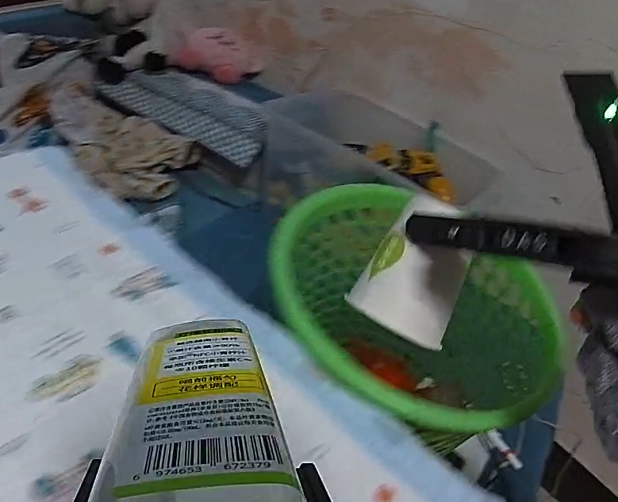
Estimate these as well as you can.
What's the straight distance from the spot at (x=114, y=59) over to the spot at (x=432, y=166), in m? A rough figure will do. Just the number.
Answer:
0.84
Identify whichever of the spot at (x=398, y=25) and the spot at (x=114, y=59) lies farther from the camera.
Answer:
spot at (x=114, y=59)
How much farther away does the spot at (x=575, y=208) sit than the spot at (x=47, y=456), in m? A rough figure will do. Just the number.
Answer:
0.68
What is the distance between the camera and the spot at (x=175, y=105), in m? A rough figure will do. Just the number.
Answer:
1.13
